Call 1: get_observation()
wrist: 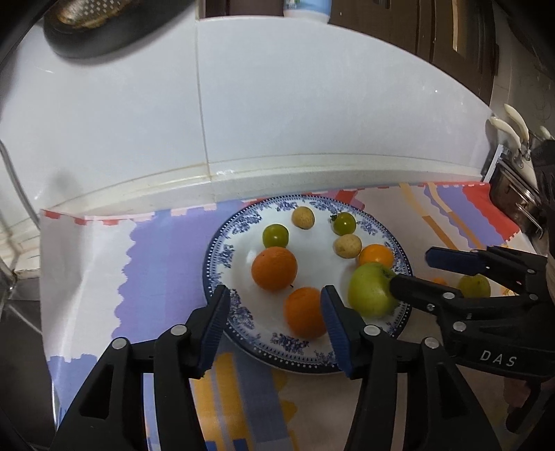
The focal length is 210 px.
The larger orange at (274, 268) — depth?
17.3 cm, roughly.
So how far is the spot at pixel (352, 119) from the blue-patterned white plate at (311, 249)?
18.5 cm or so.
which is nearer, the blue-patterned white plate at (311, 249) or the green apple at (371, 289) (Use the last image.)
Closer: the green apple
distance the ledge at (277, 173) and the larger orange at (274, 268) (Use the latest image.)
My estimate is 14.5 cm.
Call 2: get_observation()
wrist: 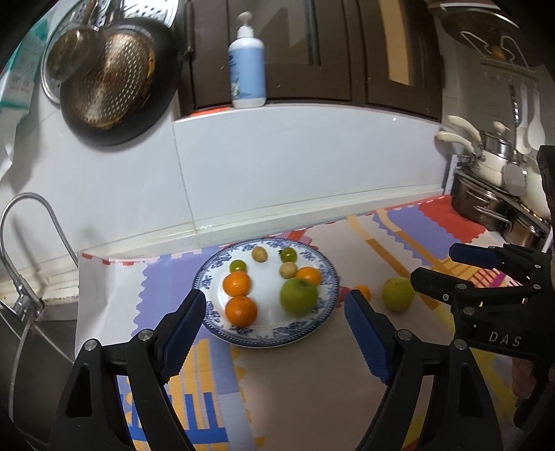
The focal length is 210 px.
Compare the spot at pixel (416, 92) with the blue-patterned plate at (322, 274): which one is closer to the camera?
The blue-patterned plate at (322, 274) is closer.
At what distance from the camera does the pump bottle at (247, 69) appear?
Depth: 26.2 cm.
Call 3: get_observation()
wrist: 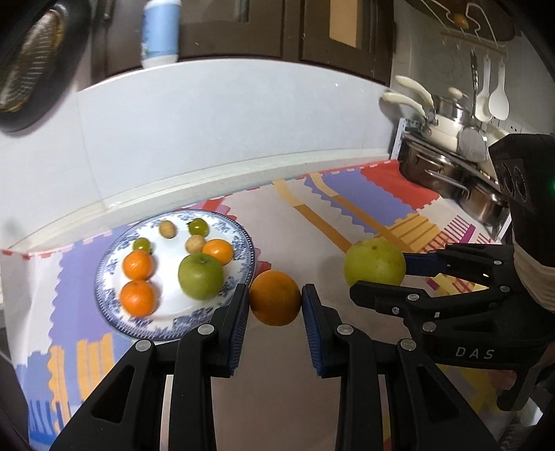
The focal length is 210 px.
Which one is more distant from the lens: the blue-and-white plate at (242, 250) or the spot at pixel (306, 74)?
Looks like the spot at pixel (306, 74).
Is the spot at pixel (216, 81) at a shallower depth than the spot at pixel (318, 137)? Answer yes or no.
Yes
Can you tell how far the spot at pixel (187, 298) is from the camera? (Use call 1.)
Depth: 18.4 cm.
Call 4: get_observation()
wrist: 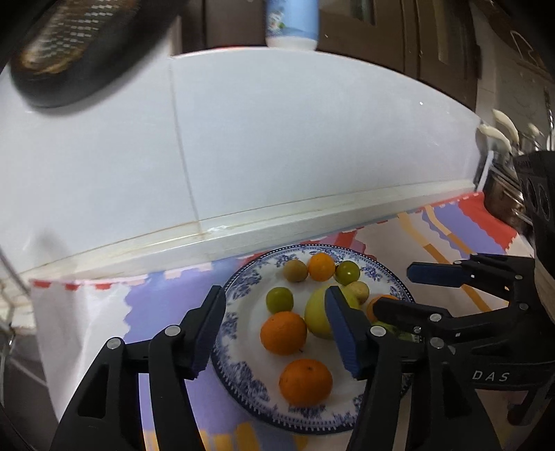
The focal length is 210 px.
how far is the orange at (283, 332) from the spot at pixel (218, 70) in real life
~23.4 cm
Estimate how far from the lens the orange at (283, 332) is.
Depth: 15.8 cm.
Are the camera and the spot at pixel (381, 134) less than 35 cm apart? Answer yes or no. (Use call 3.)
No
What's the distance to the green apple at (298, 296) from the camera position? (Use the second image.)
Estimated at 24.4 cm.
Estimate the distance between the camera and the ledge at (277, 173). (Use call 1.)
About 27.0 cm.
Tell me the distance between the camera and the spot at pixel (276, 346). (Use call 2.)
I'd say 21.8 cm.
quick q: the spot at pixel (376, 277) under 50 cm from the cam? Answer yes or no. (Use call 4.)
Yes
